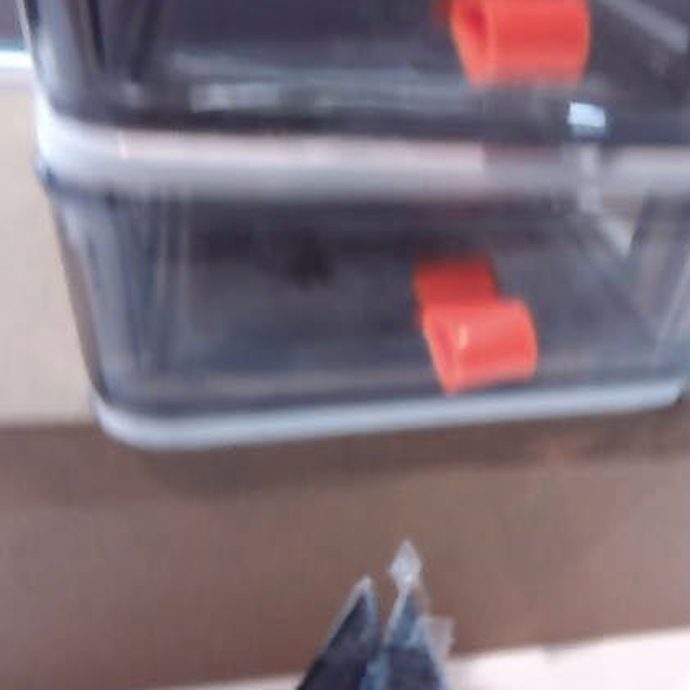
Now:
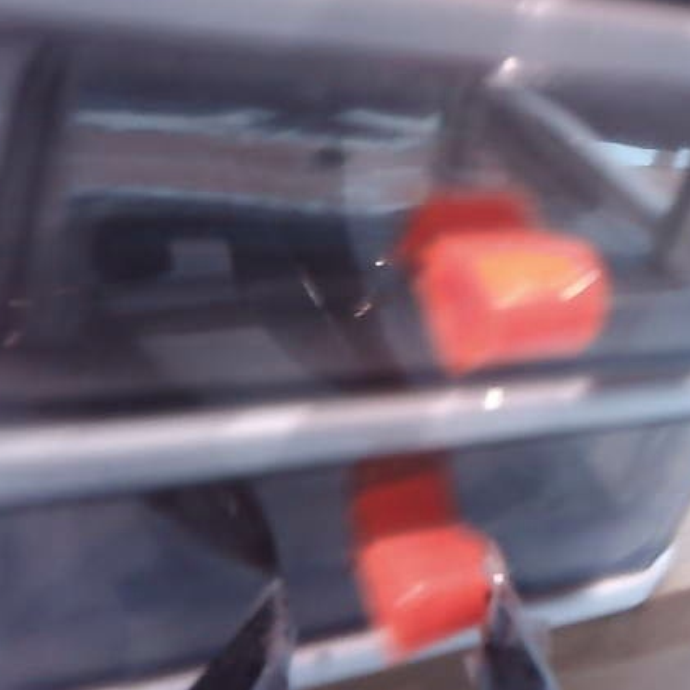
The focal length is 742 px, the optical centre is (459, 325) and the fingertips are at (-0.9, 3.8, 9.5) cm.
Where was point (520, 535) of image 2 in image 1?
[561, 317]
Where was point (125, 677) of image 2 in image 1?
[232, 407]
